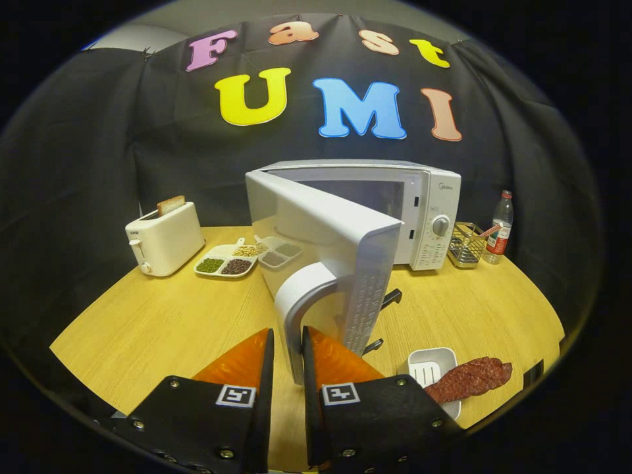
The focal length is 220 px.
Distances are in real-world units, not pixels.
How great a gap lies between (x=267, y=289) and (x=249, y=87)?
2.835 feet

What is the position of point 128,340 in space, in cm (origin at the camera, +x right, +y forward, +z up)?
(-34.1, 23.8, -22.0)

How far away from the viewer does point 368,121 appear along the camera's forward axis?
0.695 metres

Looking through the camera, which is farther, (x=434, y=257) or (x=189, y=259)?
(x=189, y=259)

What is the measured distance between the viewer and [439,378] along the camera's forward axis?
181 mm

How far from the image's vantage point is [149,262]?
0.423 m

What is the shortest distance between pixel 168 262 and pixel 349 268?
520 mm

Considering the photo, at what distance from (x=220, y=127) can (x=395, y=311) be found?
90.8 cm

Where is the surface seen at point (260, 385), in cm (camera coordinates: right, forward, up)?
(-2.2, 7.0, -7.4)

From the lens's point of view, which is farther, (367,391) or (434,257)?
(434,257)

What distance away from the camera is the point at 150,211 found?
811 mm

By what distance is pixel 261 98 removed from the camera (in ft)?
2.168

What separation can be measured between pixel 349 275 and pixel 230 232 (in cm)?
73.0

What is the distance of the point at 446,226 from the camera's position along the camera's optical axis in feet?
1.222

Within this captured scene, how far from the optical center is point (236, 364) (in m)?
0.085

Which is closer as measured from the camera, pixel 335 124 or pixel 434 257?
pixel 434 257

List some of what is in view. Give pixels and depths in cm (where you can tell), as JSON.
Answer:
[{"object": "white toaster", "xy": [164, 241], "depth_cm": 43.2}, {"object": "bottle", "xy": [500, 228]}, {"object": "white microwave", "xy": [427, 204], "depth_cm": 36.1}, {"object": "small white dish", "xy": [428, 363], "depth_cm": 20.8}, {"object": "wire rack", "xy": [465, 245]}]

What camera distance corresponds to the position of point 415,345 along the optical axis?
25.3 centimetres
